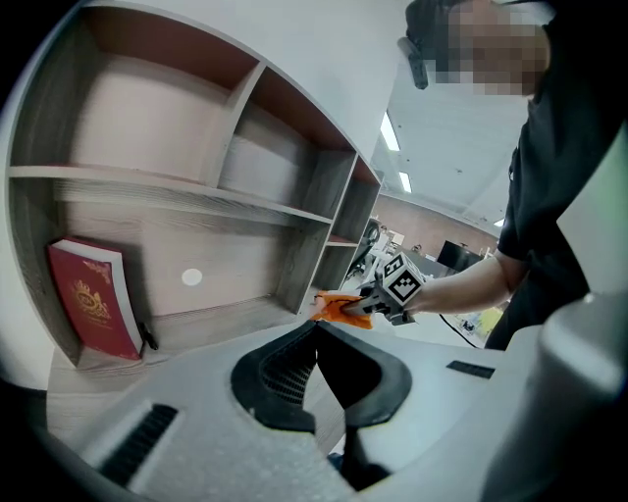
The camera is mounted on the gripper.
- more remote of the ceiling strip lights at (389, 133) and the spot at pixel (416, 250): The spot at pixel (416, 250)
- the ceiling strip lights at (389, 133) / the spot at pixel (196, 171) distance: 244.2 cm
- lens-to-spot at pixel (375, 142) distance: 63.8 cm
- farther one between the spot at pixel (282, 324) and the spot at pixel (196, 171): The spot at pixel (282, 324)
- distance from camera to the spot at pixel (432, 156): 220.4 cm
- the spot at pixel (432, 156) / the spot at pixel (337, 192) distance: 336.6 cm
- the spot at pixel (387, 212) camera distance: 493.3 cm
